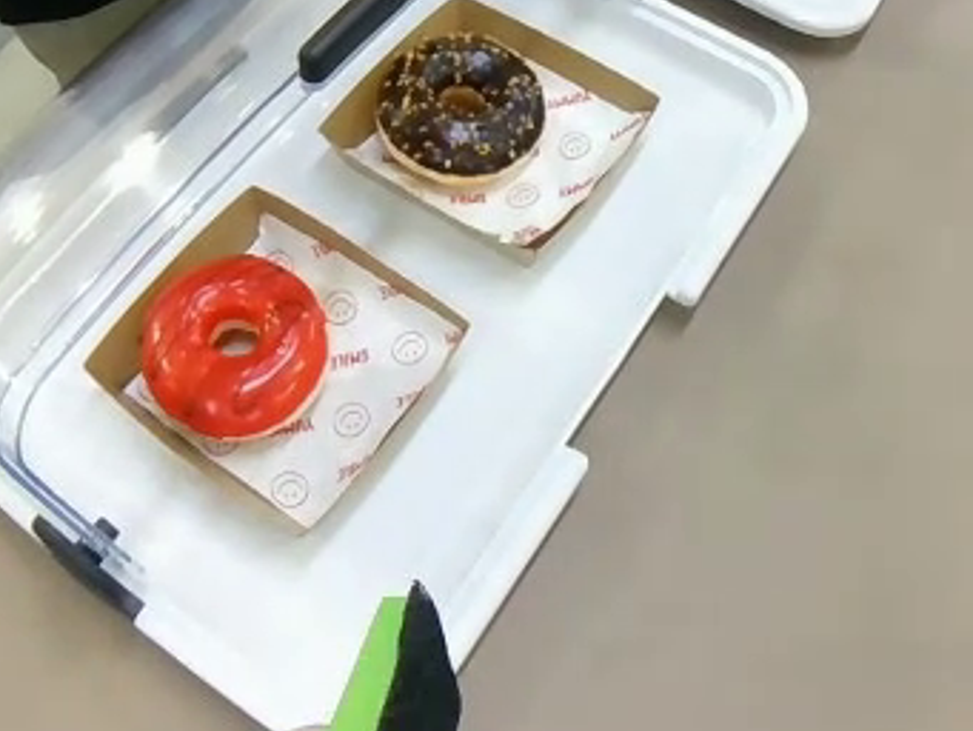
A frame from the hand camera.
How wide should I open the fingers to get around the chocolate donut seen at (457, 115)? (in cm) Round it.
About 9 cm.
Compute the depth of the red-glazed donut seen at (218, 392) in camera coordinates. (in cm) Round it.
About 44 cm.
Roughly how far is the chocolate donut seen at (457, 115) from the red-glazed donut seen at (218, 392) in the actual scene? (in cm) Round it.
About 20 cm.
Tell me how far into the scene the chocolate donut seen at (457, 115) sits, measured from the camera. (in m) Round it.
About 0.55 m.
